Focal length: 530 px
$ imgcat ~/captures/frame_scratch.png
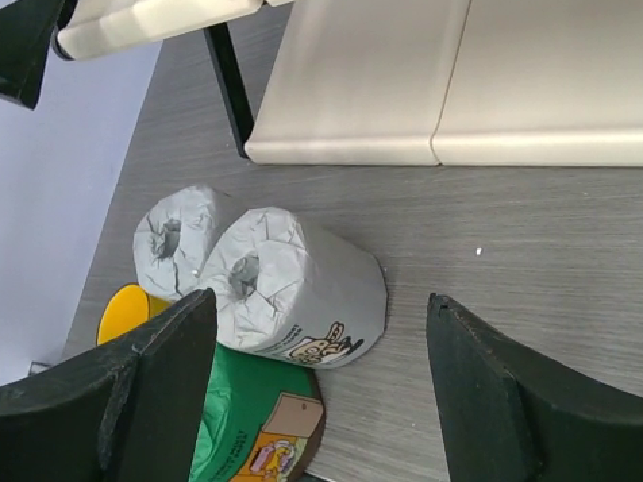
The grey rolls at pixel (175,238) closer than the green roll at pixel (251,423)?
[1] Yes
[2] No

2

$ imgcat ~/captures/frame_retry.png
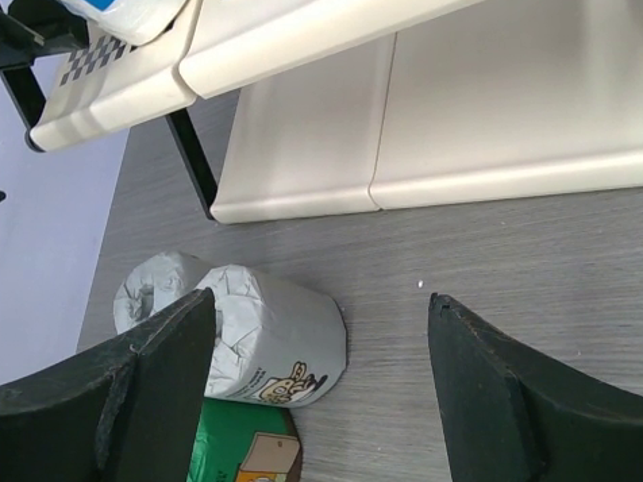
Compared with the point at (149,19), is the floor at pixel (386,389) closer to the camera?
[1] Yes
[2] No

2

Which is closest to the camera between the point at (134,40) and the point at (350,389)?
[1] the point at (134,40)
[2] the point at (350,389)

1

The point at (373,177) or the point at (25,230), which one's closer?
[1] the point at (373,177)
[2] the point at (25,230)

1

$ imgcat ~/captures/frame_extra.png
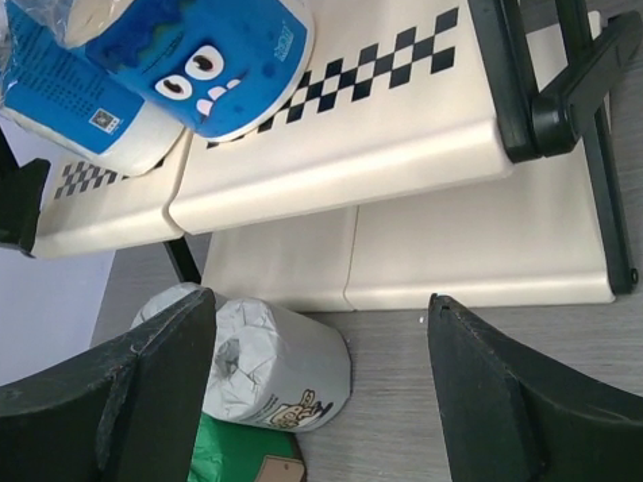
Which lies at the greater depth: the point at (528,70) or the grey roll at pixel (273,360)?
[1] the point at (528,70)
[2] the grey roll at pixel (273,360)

2

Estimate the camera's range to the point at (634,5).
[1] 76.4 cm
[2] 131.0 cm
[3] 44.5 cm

3

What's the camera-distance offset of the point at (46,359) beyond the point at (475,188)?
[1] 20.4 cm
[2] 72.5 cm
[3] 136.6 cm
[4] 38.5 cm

4

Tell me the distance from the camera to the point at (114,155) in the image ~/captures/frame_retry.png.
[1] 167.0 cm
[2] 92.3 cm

2

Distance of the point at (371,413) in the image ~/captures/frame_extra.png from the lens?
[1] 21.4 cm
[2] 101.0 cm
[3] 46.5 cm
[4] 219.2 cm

3

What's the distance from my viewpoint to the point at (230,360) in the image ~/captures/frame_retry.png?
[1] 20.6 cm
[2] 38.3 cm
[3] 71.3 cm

2

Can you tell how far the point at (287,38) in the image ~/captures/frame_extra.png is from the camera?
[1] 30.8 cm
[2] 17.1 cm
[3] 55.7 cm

1

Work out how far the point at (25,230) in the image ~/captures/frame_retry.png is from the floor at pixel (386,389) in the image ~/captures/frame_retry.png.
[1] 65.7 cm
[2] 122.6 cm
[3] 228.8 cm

1

